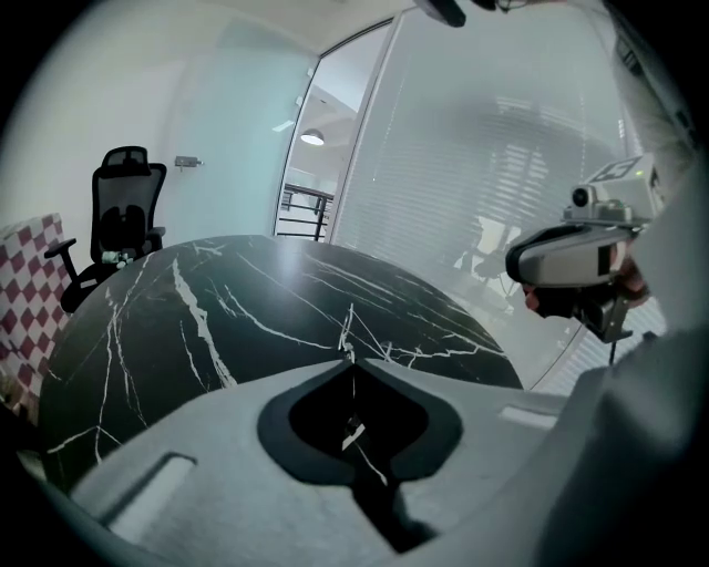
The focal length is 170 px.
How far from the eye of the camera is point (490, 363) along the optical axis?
0.234 metres

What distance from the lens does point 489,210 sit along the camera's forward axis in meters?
0.427

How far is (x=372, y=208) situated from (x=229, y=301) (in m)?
0.669

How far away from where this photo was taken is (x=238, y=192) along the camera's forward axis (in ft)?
3.708

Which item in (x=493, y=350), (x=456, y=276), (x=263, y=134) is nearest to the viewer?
(x=493, y=350)

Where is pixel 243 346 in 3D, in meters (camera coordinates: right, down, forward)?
(-0.124, 0.073, 0.158)

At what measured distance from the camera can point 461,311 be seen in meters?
0.403

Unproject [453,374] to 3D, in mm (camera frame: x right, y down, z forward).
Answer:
(140, 134, 200)

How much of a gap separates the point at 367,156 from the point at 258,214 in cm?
114.5

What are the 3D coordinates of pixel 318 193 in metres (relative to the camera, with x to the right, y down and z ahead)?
(-0.463, -1.104, 1.952)

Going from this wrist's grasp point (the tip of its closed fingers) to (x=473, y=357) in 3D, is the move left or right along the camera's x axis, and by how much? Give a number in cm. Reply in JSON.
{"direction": "right", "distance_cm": 20.0}

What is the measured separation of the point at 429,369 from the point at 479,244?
465 millimetres

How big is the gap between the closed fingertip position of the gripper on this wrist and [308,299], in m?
0.188

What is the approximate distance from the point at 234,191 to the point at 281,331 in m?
1.504

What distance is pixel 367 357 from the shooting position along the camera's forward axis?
0.199 metres

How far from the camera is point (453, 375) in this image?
0.198 m

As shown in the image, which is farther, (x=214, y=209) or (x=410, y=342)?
(x=214, y=209)

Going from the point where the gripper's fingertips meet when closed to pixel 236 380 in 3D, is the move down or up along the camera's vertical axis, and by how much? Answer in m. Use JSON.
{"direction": "down", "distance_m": 0.039}

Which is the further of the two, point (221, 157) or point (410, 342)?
point (221, 157)

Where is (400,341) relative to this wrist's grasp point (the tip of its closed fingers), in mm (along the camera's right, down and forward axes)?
(61, 40, 132)

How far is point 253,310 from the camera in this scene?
0.691ft

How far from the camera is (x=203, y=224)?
1.035 metres

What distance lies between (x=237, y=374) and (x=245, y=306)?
111 millimetres

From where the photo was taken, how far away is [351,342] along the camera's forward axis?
0.215 m

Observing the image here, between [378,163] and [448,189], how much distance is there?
0.344 meters

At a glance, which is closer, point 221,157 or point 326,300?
point 326,300

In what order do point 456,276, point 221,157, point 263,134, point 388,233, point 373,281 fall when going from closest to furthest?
point 373,281
point 456,276
point 388,233
point 221,157
point 263,134
